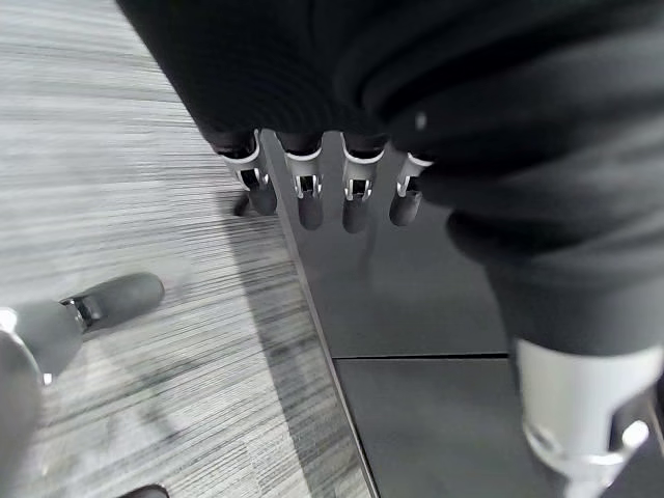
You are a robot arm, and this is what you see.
Prompt: Along the viewing direction, how far away is the surface at x=434, y=440 in centimetres? Roughly is fine.
Response: 39 cm.

Prompt: Can you tell how far the surface at x=219, y=105 is from the camera in centimetres? Roughly is fine.
Response: 8 cm.

Prompt: What distance separates the surface at x=115, y=132 from the camera in centimetres? Roughly is fine.
Response: 61 cm.

Prompt: Find the real distance, not the image one, between the surface at x=434, y=440 and the surface at x=97, y=377. In centimetres, please. Roughly is fine.
Response: 51 cm.

